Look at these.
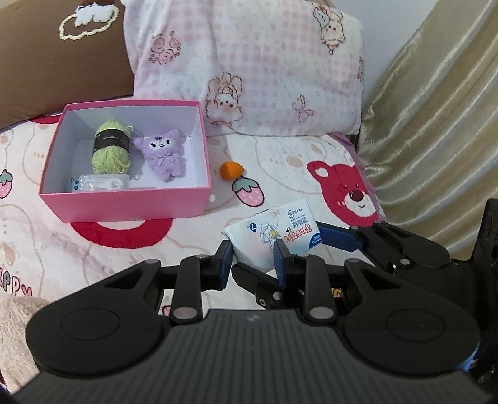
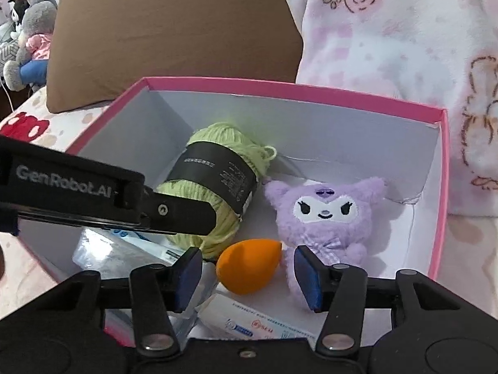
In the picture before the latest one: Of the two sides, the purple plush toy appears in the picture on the left.
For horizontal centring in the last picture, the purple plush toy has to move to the left.
